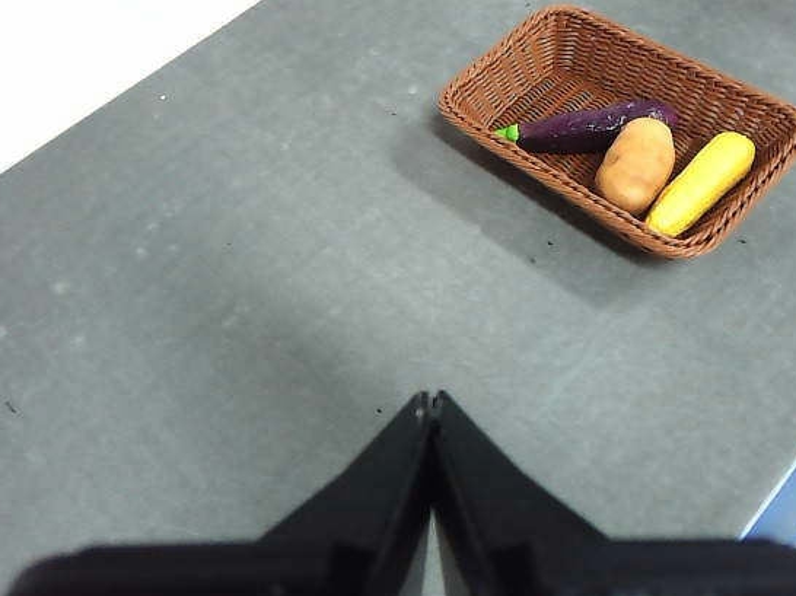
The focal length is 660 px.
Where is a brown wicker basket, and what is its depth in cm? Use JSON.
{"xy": [522, 51], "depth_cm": 67.0}
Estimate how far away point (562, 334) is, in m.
0.552
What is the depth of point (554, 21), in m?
0.683
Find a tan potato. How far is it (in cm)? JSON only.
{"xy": [637, 166], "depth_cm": 54.7}
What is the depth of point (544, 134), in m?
0.619
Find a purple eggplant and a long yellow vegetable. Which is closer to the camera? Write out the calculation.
Purple eggplant: pixel (595, 126), depth ≈ 60.2 cm
Long yellow vegetable: pixel (700, 184), depth ≈ 54.3 cm
Depths: 54.3 < 60.2
Closer to the camera: long yellow vegetable
